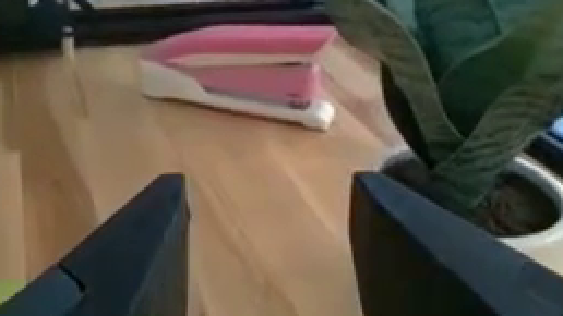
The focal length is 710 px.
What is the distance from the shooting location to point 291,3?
0.822 m

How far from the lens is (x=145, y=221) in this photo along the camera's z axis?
87 mm

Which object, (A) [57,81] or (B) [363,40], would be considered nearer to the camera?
(B) [363,40]

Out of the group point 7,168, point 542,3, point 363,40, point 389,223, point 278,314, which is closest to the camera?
point 389,223

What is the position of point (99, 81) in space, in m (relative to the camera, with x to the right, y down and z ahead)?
(-0.165, -0.069, 0.624)

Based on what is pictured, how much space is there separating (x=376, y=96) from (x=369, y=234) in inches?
21.29

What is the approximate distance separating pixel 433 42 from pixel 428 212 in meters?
0.240

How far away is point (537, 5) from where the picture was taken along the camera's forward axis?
0.856 feet

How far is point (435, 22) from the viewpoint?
318mm

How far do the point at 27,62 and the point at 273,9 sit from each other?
0.289 metres

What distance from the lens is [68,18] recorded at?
2.301ft

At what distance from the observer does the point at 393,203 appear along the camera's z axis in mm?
95

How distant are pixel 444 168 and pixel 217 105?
0.289m

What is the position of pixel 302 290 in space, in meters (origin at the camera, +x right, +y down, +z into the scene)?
(0.010, 0.069, 0.388)

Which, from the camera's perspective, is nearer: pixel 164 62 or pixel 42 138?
pixel 42 138

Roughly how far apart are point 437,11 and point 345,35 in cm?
4.2

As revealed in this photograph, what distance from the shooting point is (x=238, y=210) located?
0.453 metres

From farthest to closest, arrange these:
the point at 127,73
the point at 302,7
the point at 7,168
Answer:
the point at 302,7
the point at 127,73
the point at 7,168

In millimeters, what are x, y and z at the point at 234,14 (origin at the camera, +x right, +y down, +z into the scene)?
(-53, -162, 782)

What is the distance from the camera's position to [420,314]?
84 millimetres

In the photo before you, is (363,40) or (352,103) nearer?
(363,40)

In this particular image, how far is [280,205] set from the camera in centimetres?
46.2

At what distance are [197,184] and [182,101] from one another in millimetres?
139
